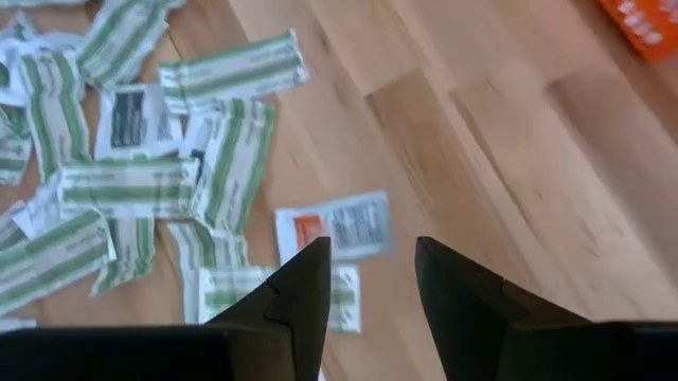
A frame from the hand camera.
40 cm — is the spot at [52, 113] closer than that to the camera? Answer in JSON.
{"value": true}

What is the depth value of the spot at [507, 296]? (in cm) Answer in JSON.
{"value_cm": 6.6}

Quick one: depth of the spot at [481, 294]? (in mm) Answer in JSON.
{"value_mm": 67}

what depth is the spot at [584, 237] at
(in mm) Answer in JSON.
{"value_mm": 180}

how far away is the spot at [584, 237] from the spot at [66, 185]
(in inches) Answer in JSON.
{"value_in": 11.7}

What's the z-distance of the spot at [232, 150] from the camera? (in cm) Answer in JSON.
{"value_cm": 19.9}

